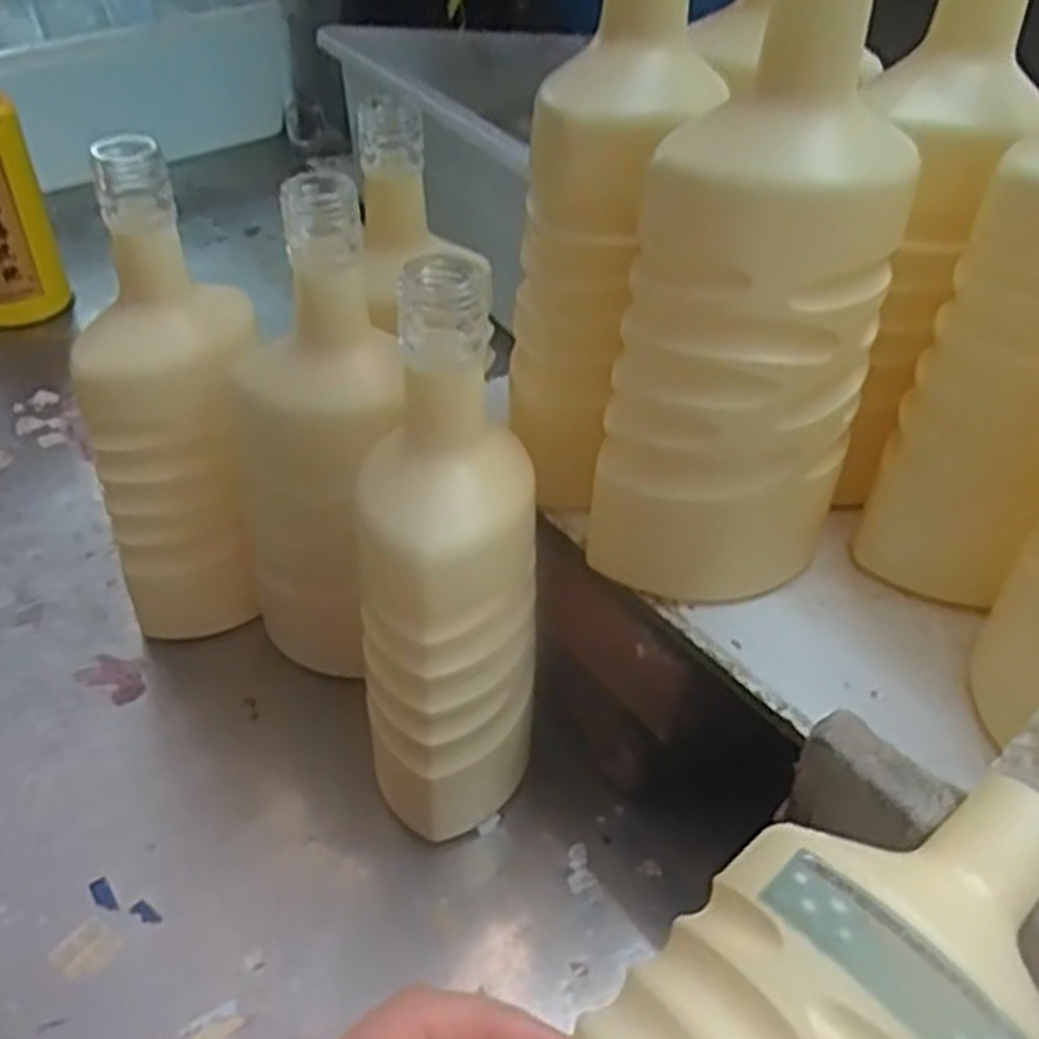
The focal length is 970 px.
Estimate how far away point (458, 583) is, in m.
0.365
